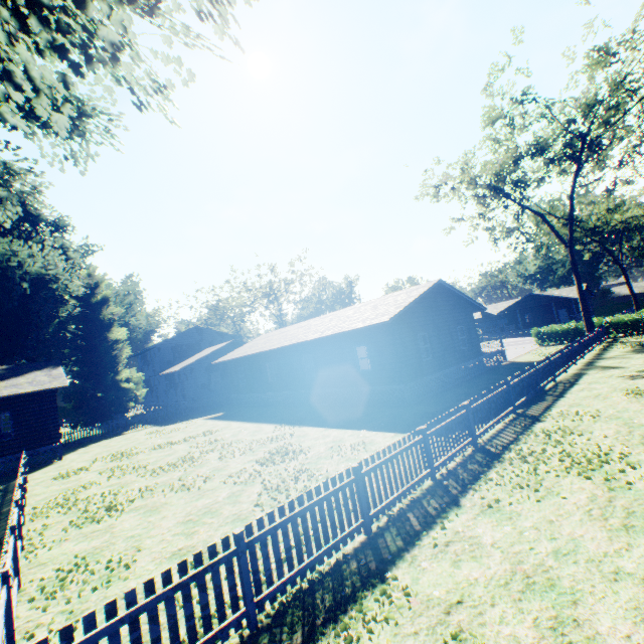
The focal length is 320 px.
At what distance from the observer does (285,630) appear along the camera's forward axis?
14.0 ft

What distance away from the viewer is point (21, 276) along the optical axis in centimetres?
2905

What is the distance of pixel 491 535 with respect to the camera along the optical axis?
5.43 meters

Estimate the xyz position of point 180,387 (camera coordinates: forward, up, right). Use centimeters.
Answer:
(3506, -718, -1539)

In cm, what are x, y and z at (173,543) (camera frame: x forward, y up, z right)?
(716, -494, -330)

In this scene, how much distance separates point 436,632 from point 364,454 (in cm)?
679

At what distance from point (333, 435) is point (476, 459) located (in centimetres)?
647

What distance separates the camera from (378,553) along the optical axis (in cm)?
552

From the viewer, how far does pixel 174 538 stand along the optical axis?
24.2 feet

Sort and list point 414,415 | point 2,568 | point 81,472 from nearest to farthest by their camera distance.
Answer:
point 2,568 → point 414,415 → point 81,472

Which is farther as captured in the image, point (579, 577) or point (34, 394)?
point (34, 394)

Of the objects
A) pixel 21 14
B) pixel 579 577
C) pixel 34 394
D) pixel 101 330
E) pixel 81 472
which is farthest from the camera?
pixel 101 330

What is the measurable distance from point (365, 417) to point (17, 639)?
12999 millimetres

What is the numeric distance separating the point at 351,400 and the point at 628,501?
1485cm

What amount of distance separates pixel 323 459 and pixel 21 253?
32708 mm

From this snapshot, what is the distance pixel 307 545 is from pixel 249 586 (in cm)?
112

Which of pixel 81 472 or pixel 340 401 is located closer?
pixel 81 472

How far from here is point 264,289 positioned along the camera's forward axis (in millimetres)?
62125

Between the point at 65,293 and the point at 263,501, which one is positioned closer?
the point at 263,501

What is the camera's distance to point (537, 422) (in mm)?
10594

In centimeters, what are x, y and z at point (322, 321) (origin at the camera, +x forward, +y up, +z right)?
(2527, 4, 4)

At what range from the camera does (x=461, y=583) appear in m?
4.55

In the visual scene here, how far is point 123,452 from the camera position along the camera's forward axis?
18656 millimetres
